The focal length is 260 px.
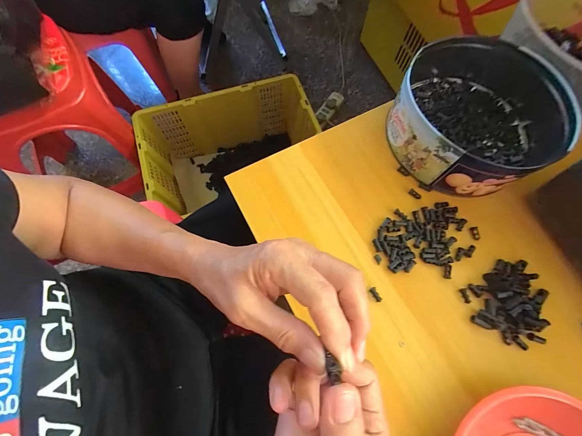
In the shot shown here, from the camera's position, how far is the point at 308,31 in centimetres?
118.0

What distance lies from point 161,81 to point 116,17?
0.746ft

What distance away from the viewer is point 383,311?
0.30 metres

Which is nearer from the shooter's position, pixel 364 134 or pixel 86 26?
pixel 364 134

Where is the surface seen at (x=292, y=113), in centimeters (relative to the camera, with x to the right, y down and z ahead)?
(0.5, -34.0, 85.6)

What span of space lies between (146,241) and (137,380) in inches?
5.25

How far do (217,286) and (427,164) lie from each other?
277 millimetres

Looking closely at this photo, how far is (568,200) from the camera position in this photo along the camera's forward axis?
28.6 centimetres

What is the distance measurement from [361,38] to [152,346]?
1228 mm

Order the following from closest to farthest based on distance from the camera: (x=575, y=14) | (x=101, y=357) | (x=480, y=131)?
(x=101, y=357) < (x=480, y=131) < (x=575, y=14)

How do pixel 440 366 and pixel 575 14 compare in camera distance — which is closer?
pixel 440 366

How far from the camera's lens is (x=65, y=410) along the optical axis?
0.17 m

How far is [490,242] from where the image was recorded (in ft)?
1.05

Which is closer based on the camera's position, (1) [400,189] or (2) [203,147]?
(1) [400,189]

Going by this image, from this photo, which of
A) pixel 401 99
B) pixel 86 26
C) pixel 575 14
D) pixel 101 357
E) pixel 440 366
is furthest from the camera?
pixel 86 26

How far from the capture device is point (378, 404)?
177 mm

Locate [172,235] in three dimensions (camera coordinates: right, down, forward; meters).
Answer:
(-0.110, 0.016, 0.245)

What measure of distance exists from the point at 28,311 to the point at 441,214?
0.40 m

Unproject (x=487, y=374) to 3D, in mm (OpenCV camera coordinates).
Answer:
(207, 165, 278)

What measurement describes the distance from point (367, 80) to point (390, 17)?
235 mm

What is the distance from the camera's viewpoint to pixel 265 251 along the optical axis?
179 mm

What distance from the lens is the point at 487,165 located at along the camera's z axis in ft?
0.92

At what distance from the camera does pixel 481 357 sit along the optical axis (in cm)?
28.4
